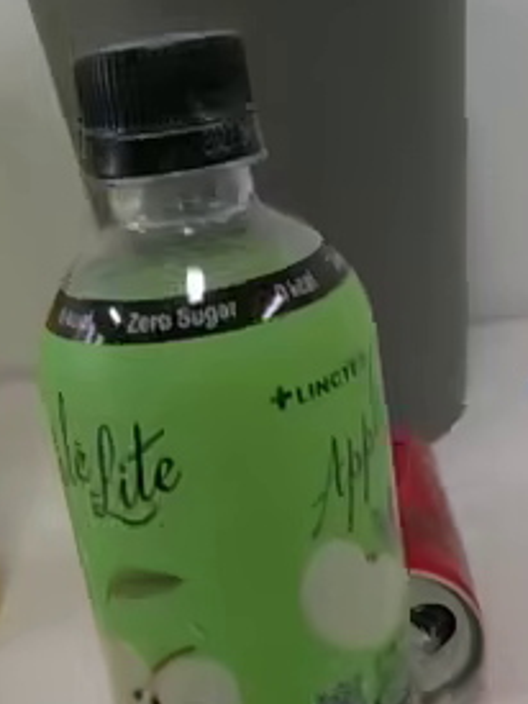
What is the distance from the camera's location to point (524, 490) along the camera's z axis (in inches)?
16.62

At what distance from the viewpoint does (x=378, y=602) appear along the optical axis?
7.41 inches

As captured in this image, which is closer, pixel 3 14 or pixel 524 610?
pixel 524 610

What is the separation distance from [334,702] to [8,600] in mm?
244

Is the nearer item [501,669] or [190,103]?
[190,103]

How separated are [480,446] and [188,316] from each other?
1.067 ft

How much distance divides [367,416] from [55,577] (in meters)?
0.265

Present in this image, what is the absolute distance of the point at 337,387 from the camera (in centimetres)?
17.1

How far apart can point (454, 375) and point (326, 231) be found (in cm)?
11.3

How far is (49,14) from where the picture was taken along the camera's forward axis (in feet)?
1.333

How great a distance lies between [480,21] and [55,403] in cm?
44.0

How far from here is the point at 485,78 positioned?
1.814 feet

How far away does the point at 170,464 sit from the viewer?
166 mm

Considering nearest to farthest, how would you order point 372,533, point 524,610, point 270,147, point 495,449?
point 372,533, point 524,610, point 270,147, point 495,449

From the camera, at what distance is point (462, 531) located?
1.313 feet

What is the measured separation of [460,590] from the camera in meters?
0.291

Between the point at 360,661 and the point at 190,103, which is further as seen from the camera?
the point at 360,661

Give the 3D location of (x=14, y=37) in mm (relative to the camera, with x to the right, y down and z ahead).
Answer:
(-139, -176, 552)

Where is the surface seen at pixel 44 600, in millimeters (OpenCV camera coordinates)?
(-84, 96, 397)

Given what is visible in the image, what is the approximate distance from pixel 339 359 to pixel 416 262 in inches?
10.74

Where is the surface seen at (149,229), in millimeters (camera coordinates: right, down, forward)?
(-20, -21, 173)

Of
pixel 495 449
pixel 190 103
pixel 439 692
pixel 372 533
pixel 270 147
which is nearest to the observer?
pixel 190 103

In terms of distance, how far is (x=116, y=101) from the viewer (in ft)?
0.539
